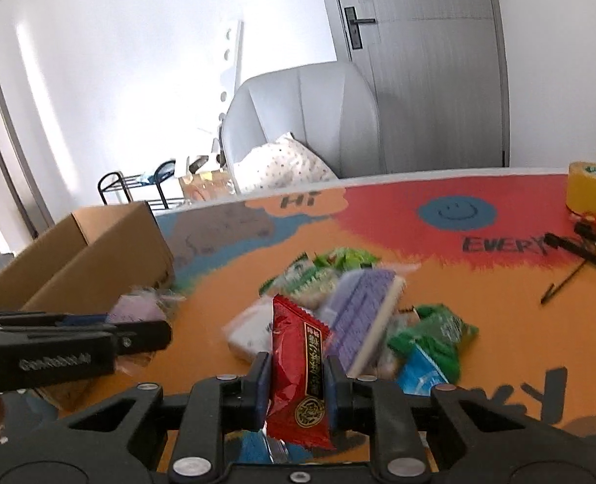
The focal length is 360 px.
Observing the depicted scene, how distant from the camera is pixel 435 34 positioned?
1.550 metres

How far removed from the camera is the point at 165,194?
6.870 ft

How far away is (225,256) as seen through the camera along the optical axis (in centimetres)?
43.0

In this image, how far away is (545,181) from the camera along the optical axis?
17.20 inches

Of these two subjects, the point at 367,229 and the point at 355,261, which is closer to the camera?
the point at 355,261

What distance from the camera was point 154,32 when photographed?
1.802 m

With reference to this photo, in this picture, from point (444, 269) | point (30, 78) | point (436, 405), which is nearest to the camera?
point (436, 405)

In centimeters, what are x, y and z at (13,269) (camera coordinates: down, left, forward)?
(2.4, 33.3, 33.1)

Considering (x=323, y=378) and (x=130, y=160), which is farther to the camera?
(x=130, y=160)

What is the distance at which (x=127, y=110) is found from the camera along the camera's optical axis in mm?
2107

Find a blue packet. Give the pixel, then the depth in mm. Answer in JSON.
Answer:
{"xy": [419, 372], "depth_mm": 194}

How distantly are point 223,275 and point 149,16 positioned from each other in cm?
211.0

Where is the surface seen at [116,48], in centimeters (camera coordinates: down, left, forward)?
(-126.1, 114.7, 188.5)

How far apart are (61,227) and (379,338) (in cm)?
40.4

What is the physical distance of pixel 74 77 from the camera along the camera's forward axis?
6.648ft

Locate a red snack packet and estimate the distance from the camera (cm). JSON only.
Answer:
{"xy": [301, 367], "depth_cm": 12.6}

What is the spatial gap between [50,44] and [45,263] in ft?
8.512

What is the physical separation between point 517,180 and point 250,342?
1.420 ft

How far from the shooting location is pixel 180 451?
0.191 feet
